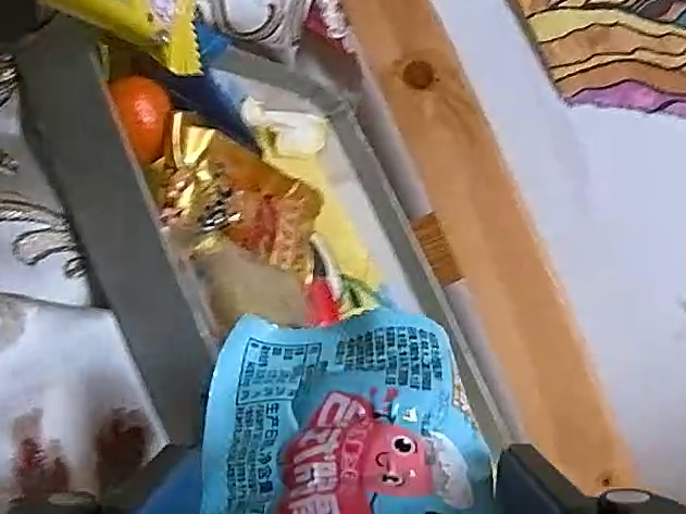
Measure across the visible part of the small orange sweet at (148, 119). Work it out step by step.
Real span: about 3.2 cm
Edges: (131, 76), (162, 154)
Apparent span = sqrt((162 - 131)^2 + (154 - 76)^2) = 84 px
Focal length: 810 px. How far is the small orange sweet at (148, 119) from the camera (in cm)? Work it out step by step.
Distance from the camera = focal length * real span / apparent span = 810 * 3.2 / 84 = 30.9 cm
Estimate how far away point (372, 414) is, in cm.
15.2
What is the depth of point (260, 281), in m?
0.277
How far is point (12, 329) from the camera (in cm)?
21.6
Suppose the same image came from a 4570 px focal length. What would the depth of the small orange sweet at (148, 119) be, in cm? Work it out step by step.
Distance from the camera = focal length * real span / apparent span = 4570 * 3.2 / 84 = 174.1 cm
